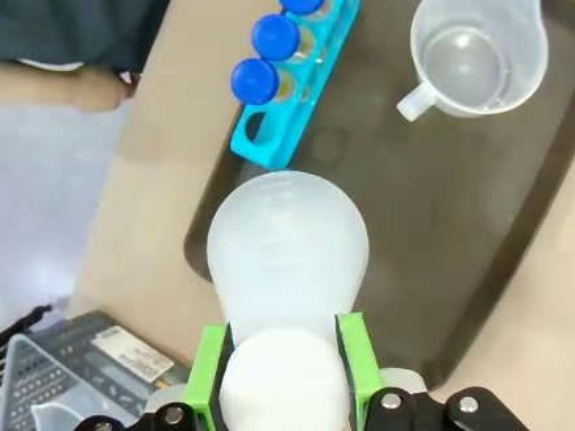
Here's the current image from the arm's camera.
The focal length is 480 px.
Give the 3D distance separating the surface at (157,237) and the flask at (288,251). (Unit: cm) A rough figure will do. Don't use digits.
thirty-five centimetres
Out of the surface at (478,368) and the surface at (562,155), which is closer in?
the surface at (562,155)
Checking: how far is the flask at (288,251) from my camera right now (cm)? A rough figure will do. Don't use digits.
eighteen centimetres
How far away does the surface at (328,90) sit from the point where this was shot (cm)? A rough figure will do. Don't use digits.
forty-three centimetres
